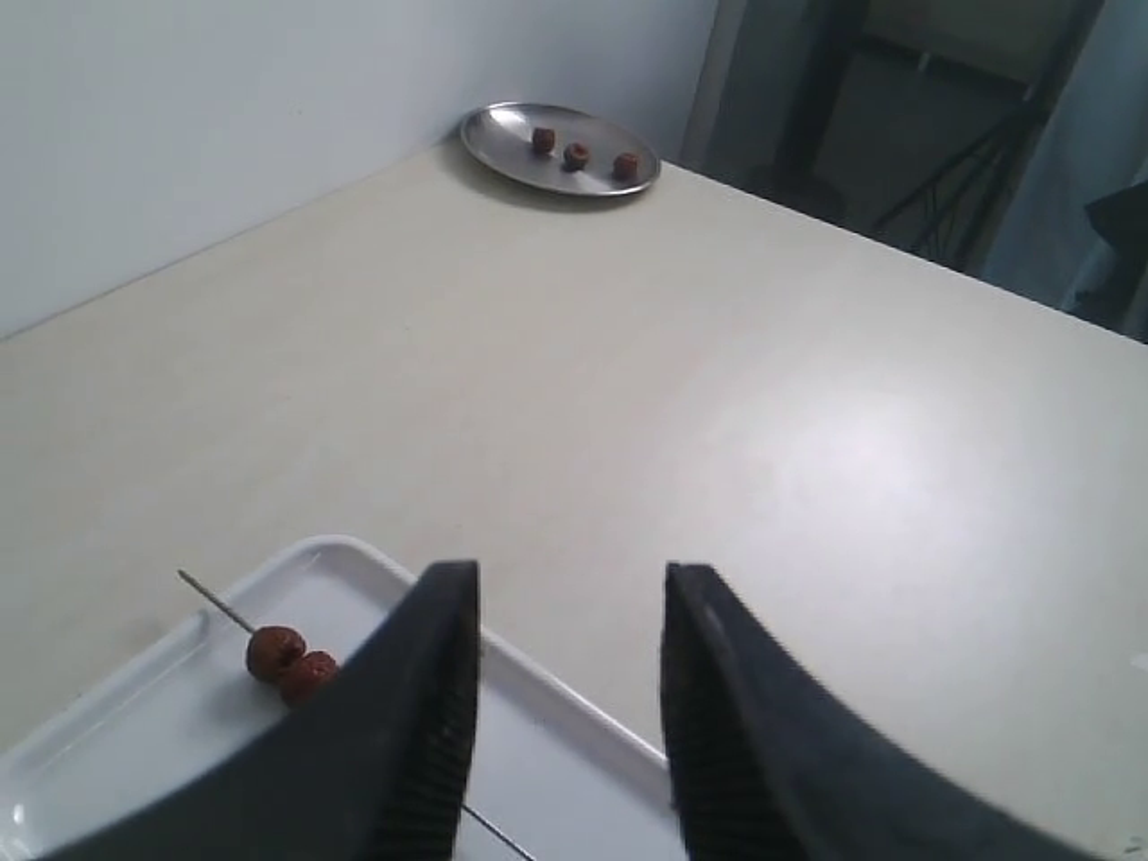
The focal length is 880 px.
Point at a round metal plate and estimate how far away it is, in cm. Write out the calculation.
Location: (592, 131)
Edges: (459, 123), (656, 177)
Span in pixels = √((656 − 459)² + (177 − 123)²) = 204 px
Real span ≈ 21.0 cm
Distance = focal length × real span ÷ span in pixels = 880 × 21.0 ÷ 204 = 90.6 cm
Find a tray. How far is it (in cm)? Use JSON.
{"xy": [146, 720], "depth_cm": 37.4}
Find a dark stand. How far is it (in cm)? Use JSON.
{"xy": [897, 108], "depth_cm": 244.2}
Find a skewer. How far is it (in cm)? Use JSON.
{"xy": [217, 601], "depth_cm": 41.9}
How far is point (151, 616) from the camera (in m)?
0.415
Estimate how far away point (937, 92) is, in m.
2.371
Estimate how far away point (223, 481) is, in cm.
48.6
